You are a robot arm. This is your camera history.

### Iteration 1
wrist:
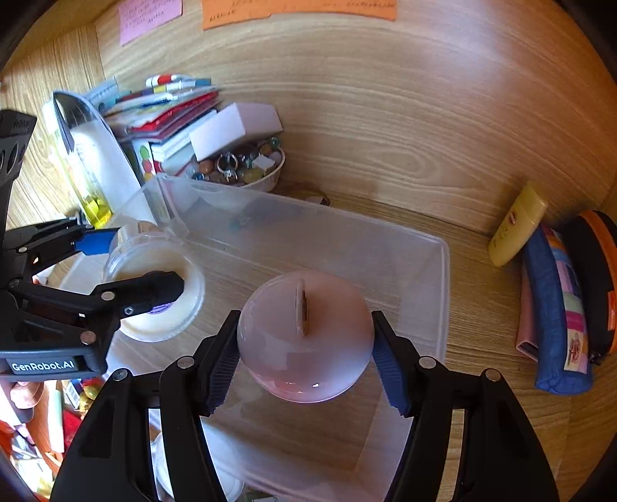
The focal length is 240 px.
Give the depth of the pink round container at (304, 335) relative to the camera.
0.081 metres
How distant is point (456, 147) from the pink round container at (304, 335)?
0.233 metres
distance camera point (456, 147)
0.187 metres
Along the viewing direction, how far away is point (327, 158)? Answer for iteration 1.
0.258 metres

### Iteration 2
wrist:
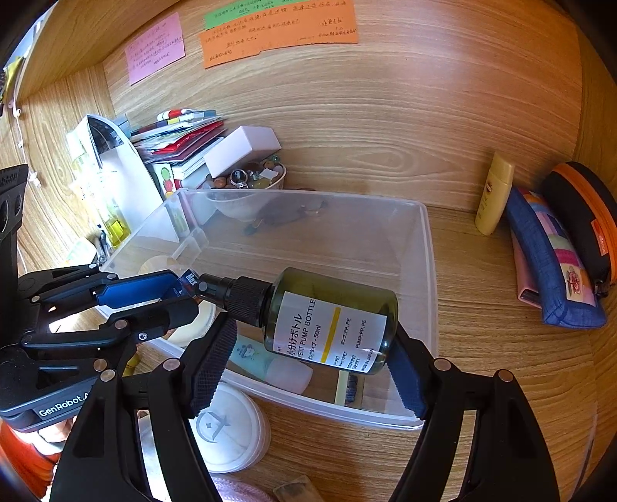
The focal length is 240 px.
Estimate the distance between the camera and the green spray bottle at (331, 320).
0.087 metres
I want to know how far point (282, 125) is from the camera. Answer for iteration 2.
0.279 metres
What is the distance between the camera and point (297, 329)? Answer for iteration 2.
0.088 metres

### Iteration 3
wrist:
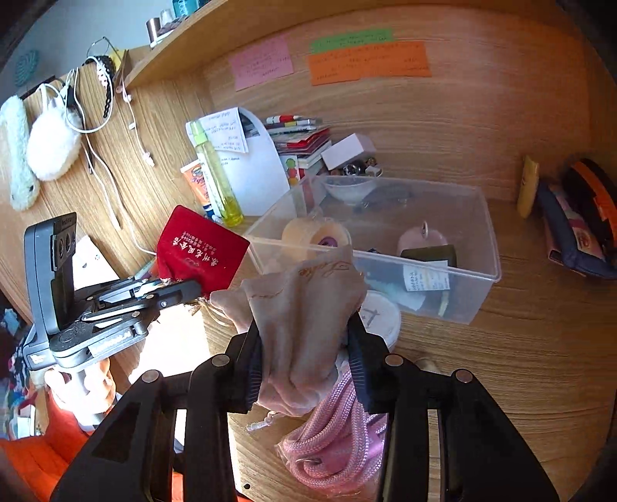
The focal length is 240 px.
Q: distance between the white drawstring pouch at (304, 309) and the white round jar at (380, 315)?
0.117 metres

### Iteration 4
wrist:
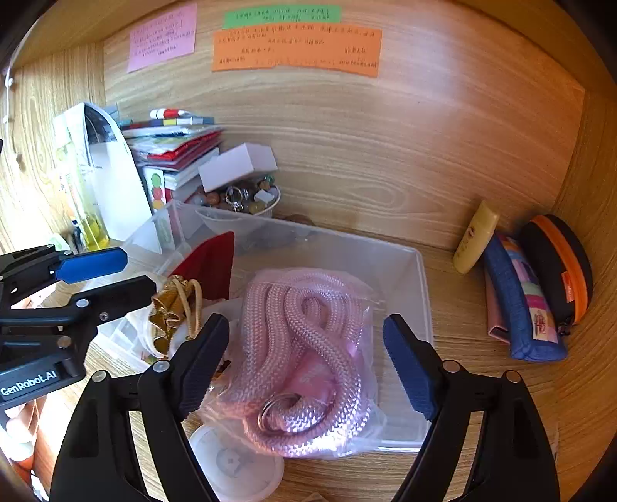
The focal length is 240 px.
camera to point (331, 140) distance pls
0.267 metres

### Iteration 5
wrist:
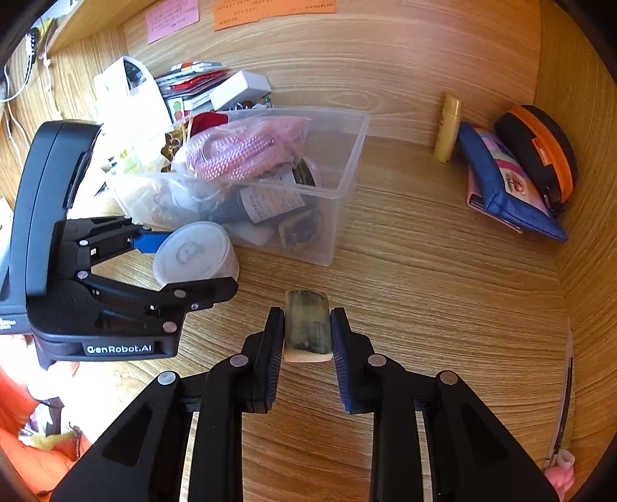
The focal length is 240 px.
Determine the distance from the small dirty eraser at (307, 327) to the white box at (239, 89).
0.333 metres
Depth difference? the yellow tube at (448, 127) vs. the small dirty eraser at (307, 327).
0.127 metres
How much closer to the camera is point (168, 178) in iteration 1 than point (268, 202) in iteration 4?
0.077 metres
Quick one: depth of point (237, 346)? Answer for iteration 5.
0.148 metres
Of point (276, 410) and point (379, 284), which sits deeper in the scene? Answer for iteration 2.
point (379, 284)
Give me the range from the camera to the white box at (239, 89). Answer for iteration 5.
0.274 metres
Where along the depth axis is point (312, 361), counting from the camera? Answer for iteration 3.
0.091 metres
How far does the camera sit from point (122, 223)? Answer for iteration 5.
0.155 metres
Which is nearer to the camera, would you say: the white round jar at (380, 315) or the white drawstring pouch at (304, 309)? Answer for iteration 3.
the white drawstring pouch
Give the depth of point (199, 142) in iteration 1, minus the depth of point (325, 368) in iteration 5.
0.070 metres
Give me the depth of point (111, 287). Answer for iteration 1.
0.086 metres
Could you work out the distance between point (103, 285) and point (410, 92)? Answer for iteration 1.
0.271 metres
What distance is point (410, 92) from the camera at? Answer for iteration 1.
0.168 metres
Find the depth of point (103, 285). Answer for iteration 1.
0.084 metres
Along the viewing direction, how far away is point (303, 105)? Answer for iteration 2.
0.253 metres
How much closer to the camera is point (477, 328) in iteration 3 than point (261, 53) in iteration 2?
0.028 metres
